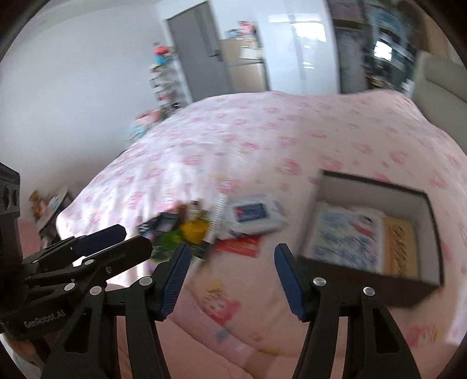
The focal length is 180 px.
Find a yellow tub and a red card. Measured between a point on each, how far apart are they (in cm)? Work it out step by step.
Yellow tub: pixel (194, 230), depth ~ 38.7 cm
Red card: pixel (239, 245), depth ~ 38.0 cm
Difference in the image plane ~ 10.3 cm
Depth difference = 38.7 - 38.0 = 0.7 cm
Straight-line distance = sqrt(difference in the image plane**2 + depth difference**2) = sqrt(10.3**2 + 0.7**2) = 10.3 cm
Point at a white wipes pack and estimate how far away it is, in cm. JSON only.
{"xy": [255, 214], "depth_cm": 39.3}
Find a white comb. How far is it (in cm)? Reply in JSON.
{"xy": [217, 214], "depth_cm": 39.4}
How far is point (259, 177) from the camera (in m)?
0.52
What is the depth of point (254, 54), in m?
1.43
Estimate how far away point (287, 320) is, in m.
0.25
